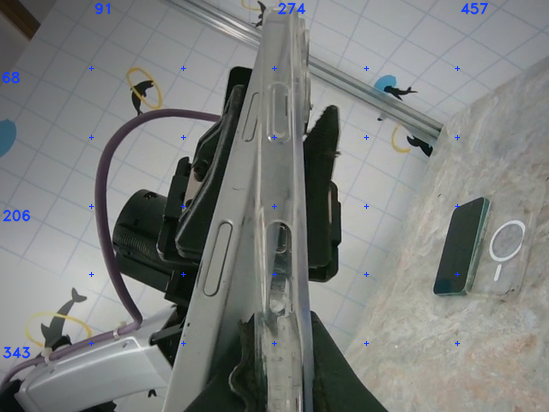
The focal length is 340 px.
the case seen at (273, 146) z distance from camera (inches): 3.5
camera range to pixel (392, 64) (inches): 27.8
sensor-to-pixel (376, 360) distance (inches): 22.2
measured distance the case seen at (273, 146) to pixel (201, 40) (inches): 33.0
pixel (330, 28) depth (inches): 27.2
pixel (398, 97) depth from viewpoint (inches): 31.4
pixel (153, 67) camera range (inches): 31.1
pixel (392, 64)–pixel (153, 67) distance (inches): 21.5
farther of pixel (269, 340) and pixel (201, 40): pixel (201, 40)
